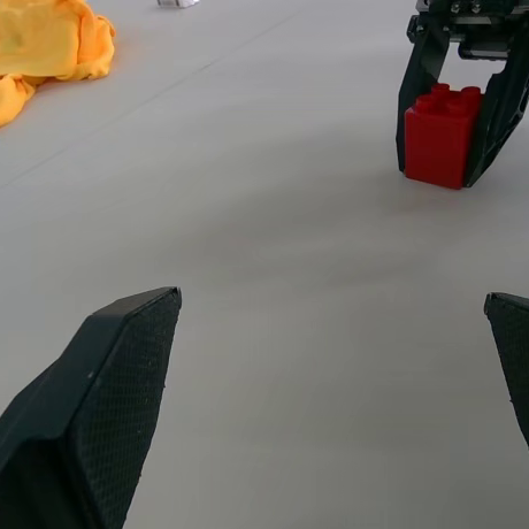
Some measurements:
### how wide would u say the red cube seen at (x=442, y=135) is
About 3.3 cm.

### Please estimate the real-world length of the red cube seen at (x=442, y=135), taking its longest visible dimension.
About 4.9 cm.

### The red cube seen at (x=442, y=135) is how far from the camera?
About 22.3 cm.

